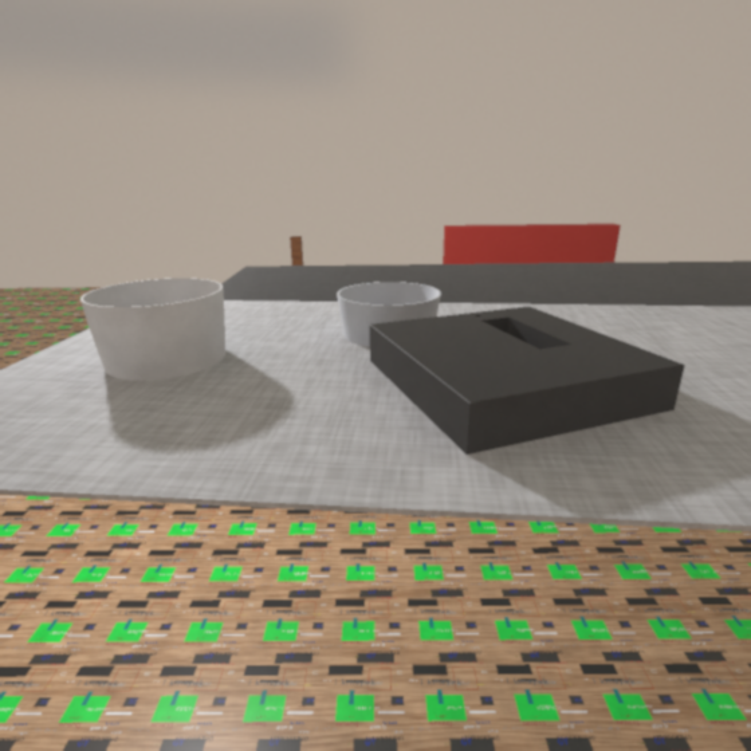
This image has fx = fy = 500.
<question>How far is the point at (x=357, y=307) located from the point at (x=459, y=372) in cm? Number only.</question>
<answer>13.8</answer>
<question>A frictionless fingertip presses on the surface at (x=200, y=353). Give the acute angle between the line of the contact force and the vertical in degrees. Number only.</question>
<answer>84</answer>
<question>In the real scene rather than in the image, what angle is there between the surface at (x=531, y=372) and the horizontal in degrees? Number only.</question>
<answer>0</answer>
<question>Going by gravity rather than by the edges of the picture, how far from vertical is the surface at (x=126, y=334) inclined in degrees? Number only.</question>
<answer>4</answer>
